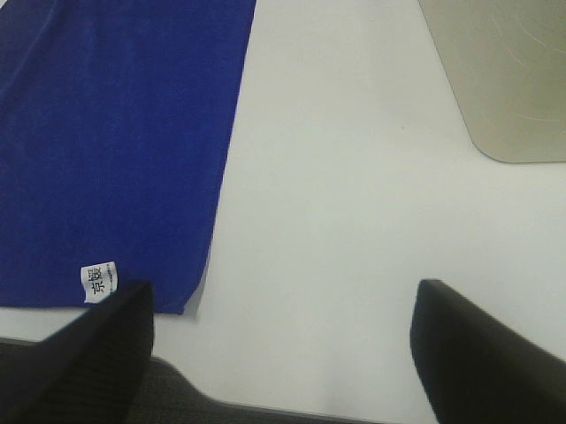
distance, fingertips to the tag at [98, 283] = 26.7 centimeters
